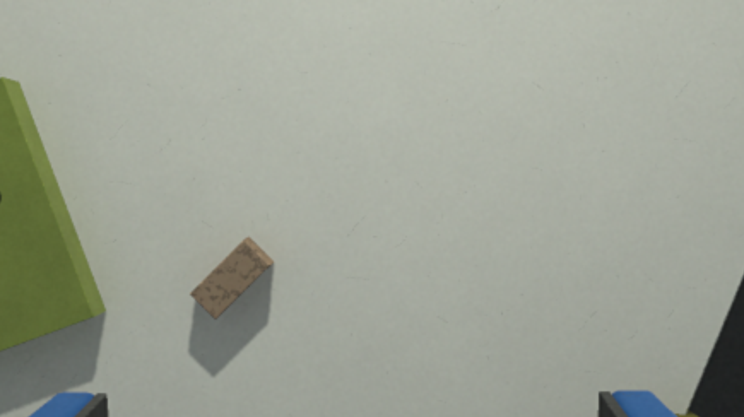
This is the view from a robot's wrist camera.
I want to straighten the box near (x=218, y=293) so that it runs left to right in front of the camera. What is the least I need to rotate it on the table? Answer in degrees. 45
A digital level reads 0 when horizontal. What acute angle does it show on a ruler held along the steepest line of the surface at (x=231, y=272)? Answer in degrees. 0
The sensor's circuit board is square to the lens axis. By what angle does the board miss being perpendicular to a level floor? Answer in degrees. 88
